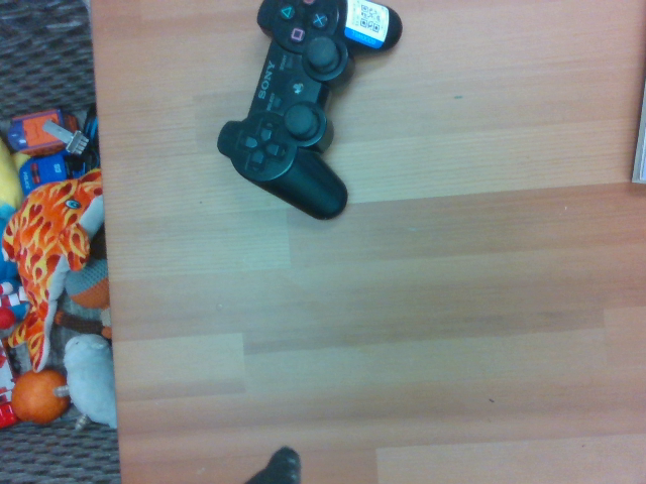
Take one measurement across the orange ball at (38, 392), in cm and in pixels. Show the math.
Physical span ≈ 5.9 cm
Opposite edges: (36, 373), (43, 423)
Span in the image = √((43 − 36)² + (423 − 373)²) = 50 px
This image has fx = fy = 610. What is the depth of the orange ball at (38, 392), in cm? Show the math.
Distance from the camera = focal length × physical span / span in the image = 610 × 5.9 / 50 = 72.0 cm
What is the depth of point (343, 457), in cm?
36.8
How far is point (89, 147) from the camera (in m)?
0.761
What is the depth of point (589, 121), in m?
0.366
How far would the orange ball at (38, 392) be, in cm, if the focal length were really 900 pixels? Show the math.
Distance from the camera = focal length × physical span / span in the image = 900 × 5.9 / 50 = 106.2 cm
